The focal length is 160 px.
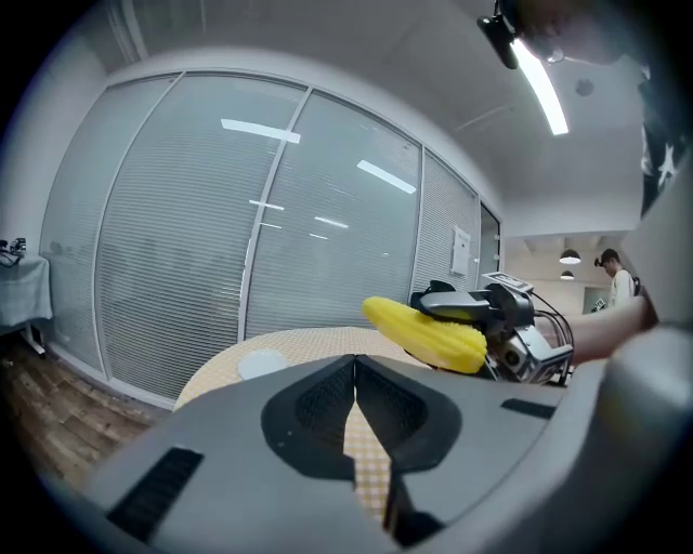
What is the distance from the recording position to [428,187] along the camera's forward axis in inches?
48.89

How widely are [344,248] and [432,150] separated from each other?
135.9cm

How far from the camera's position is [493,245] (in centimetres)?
200.2

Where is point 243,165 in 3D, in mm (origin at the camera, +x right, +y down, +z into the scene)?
(-570, -603, 692)

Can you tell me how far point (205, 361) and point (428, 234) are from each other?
1.749 meters

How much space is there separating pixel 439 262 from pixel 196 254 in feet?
5.529

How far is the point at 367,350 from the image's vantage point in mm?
625

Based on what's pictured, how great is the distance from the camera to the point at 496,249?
205.5 cm

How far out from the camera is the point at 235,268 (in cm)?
72.6

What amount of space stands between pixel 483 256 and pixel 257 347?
2.562 m

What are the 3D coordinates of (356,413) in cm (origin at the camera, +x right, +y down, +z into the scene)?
(1.7, 28.8, 28.2)

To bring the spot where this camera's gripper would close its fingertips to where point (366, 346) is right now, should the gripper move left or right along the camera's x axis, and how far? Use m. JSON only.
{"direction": "right", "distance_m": 0.068}

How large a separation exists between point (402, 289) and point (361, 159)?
3.165ft

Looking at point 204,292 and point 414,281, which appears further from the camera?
point 414,281

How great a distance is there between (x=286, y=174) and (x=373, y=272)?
785 millimetres

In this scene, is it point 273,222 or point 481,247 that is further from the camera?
point 481,247

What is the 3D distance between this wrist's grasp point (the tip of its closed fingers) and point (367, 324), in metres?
0.988

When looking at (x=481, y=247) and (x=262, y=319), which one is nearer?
(x=262, y=319)

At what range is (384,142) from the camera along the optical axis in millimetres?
1053

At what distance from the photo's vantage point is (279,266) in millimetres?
822

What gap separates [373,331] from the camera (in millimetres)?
888

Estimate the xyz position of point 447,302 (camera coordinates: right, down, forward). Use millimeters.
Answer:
(105, 28, 158)

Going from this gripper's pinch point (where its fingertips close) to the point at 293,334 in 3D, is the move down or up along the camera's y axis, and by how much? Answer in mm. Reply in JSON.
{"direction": "down", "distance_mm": 201}

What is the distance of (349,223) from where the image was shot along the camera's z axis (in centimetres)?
96.8

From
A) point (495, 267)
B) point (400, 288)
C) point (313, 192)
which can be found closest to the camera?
point (313, 192)

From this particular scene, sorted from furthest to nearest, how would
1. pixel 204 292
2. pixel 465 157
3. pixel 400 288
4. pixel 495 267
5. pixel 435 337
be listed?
pixel 495 267 → pixel 465 157 → pixel 400 288 → pixel 204 292 → pixel 435 337

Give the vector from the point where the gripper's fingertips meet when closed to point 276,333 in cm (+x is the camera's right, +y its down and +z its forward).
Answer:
(-31.2, 19.0, 52.8)
